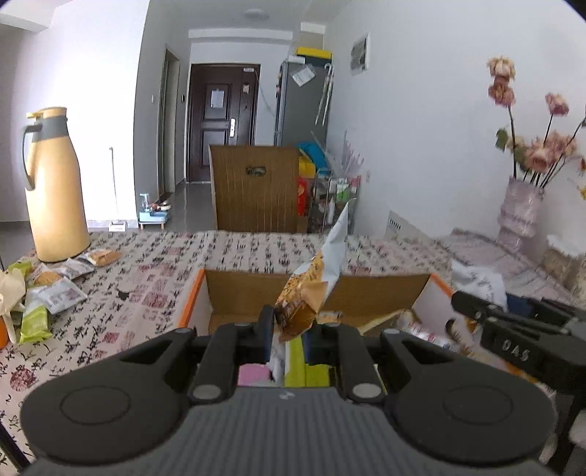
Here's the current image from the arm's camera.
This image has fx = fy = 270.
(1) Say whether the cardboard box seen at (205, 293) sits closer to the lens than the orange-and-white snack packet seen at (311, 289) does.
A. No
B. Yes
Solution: A
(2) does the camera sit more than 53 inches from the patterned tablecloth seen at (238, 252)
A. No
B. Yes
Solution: A
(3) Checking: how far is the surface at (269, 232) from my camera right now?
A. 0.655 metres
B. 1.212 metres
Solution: B
